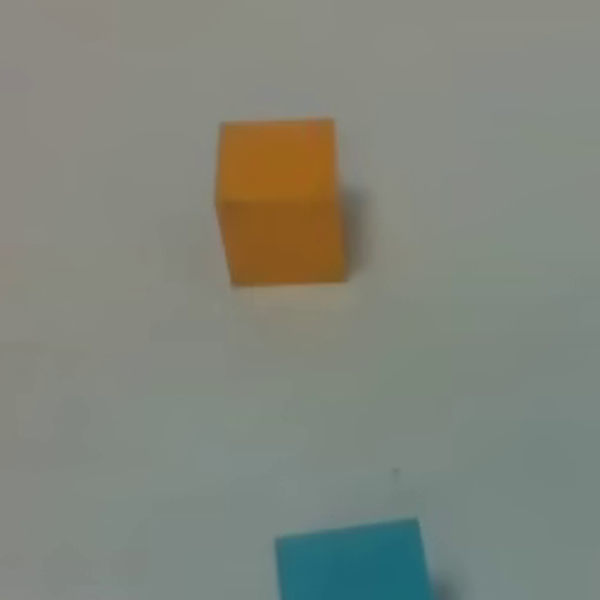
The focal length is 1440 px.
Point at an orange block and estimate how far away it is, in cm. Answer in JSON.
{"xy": [276, 167], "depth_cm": 48.2}
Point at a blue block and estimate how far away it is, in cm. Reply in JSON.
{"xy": [354, 586], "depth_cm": 36.6}
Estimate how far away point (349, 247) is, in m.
0.518
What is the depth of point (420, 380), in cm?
47.7
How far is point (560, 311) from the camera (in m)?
0.498
